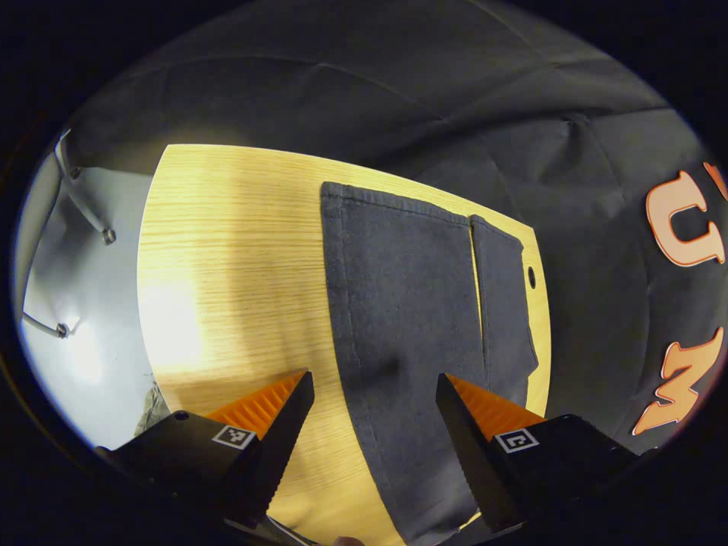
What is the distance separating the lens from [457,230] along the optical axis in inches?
11.60

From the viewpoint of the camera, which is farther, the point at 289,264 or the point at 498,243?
the point at 498,243

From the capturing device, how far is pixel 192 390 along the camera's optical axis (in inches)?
4.18

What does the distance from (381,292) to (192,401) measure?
0.582ft

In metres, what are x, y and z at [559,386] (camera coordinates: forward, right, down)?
(0.498, 0.614, 0.406)

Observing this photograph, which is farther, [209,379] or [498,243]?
[498,243]

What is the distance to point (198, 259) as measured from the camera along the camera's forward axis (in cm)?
13.0

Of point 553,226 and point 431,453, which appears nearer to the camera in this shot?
point 431,453

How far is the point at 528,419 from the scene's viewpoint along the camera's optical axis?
70mm

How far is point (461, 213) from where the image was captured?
0.330 m

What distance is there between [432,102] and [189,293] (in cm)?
64.9

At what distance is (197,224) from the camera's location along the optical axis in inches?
5.22

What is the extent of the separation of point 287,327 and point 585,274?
0.780 m

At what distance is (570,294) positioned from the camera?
0.533m

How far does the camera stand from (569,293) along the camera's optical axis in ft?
1.764

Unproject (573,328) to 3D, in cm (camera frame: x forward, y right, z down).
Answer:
(50.5, 62.3, 18.5)

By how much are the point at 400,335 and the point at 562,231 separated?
2.371 feet
